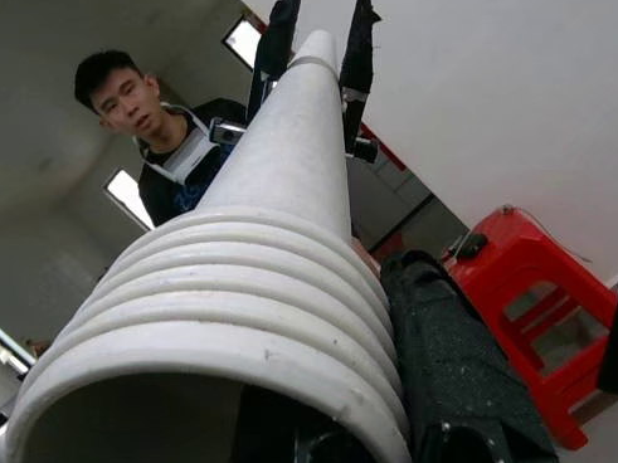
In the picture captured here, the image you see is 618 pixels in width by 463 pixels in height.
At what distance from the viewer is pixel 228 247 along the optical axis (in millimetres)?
64

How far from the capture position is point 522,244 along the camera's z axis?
0.865 meters

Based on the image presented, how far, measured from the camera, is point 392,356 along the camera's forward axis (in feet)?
0.222

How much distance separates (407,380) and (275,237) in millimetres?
25

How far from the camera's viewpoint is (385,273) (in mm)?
89

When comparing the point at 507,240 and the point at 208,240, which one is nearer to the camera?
the point at 208,240

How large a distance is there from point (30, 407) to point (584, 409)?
3.303ft

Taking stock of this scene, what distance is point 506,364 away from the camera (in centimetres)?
6.6

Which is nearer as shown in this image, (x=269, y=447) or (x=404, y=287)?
(x=269, y=447)

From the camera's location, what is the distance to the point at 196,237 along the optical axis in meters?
0.067

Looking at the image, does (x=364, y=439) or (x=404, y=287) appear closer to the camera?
(x=364, y=439)

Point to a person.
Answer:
(150, 131)

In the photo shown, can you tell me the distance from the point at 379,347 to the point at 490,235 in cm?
92.3

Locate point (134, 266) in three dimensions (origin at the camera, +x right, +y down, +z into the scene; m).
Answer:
(-0.022, 0.004, 0.066)

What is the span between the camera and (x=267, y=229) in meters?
0.067

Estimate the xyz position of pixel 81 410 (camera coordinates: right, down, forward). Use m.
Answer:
(-0.030, 0.023, 0.069)

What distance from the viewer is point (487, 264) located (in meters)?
0.884

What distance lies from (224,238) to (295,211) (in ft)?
0.060
